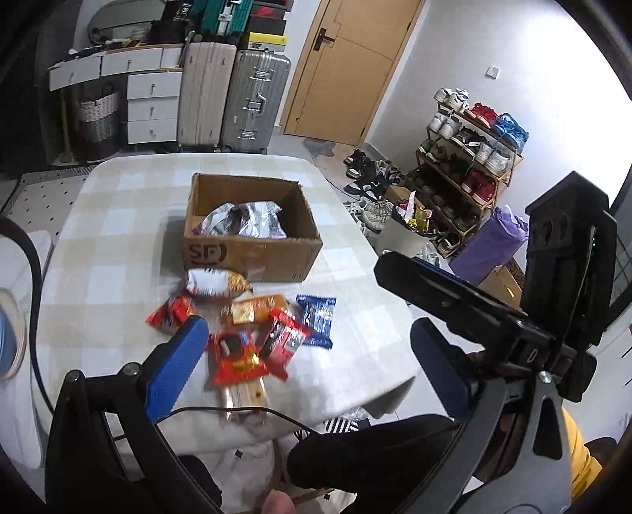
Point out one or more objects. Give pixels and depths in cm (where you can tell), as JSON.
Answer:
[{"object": "brown cardboard box", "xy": [253, 257], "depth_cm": 37.6}, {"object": "checked tablecloth", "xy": [119, 222], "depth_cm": 39.3}, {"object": "shoe rack", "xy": [470, 158]}, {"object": "red packet", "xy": [237, 362], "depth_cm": 29.5}]

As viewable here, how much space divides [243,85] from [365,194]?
4.004 ft

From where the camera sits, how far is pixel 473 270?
4.852 ft

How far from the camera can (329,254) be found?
53.5 centimetres

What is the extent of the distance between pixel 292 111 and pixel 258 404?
250.3 centimetres

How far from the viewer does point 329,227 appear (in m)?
0.597

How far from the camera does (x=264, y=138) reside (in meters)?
1.711

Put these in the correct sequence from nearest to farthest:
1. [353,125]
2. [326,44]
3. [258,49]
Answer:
[258,49], [326,44], [353,125]

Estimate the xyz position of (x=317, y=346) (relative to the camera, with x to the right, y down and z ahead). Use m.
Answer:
(0.015, 0.155, 0.377)

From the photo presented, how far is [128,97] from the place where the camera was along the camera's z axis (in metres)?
1.031

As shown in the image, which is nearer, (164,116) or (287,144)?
(164,116)

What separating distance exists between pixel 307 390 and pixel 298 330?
0.311ft

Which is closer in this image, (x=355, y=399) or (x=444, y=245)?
(x=355, y=399)

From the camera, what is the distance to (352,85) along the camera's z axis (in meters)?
2.142

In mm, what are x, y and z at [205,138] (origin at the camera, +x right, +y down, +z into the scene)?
(-751, -829, 1517)

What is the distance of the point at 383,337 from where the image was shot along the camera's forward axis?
0.419 meters

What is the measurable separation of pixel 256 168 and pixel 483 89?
7.273 feet

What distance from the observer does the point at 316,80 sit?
197.5 centimetres
